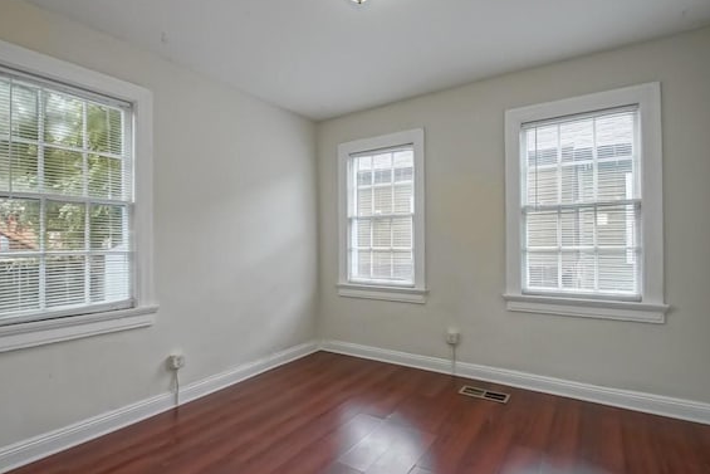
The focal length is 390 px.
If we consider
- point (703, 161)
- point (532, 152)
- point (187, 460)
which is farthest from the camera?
point (532, 152)

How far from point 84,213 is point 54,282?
1.58 feet

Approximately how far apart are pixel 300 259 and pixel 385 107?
1.90 meters

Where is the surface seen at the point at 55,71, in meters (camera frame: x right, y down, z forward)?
(-1.89, -1.04, 2.42)

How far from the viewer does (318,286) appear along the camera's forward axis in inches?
181

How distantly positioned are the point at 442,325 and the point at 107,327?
281 cm

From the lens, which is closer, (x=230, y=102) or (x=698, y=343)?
(x=698, y=343)

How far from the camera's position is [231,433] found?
2.61 m

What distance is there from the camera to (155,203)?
2956 mm

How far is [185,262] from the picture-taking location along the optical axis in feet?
10.4

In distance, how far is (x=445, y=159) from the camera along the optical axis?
3.75 meters

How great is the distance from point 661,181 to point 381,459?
273 centimetres

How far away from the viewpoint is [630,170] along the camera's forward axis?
116 inches

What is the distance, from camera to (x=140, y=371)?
2.83m

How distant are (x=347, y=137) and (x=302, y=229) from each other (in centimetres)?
116

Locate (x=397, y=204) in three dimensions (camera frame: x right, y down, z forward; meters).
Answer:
(0.45, -0.35, 4.09)

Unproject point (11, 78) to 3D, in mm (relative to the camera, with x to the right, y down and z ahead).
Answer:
(-2041, -941, 2277)

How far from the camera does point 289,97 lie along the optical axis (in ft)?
12.7

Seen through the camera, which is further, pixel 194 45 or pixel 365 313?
pixel 365 313

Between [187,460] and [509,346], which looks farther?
[509,346]

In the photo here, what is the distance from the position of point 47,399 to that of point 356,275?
286 cm

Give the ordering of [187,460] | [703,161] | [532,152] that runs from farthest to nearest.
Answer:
[532,152] > [703,161] > [187,460]

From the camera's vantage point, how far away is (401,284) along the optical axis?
404 centimetres
